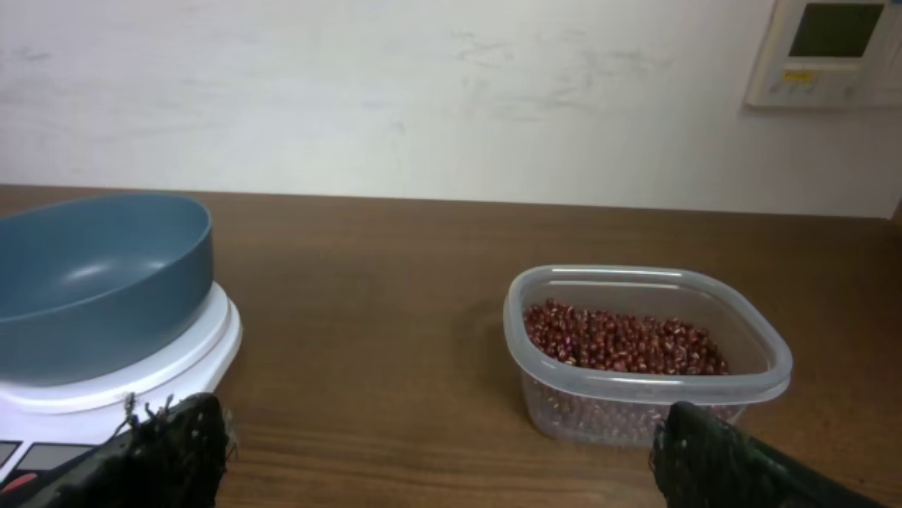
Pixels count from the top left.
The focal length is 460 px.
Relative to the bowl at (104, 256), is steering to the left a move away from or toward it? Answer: toward
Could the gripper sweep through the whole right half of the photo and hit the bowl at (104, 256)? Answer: no
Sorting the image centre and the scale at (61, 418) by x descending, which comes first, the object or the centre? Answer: the centre
